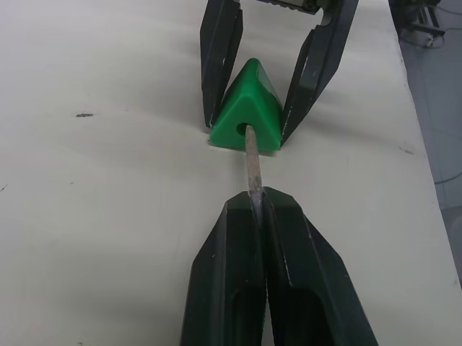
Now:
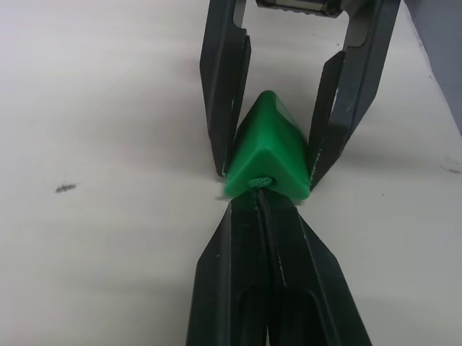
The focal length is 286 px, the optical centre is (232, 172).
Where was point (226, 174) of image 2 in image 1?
moved
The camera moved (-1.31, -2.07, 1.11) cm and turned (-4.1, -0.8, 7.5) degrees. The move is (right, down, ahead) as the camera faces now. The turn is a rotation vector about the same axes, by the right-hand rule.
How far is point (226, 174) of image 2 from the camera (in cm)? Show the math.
In image 1: it moved, so can't triangulate
Depth ≈ 10.1 cm
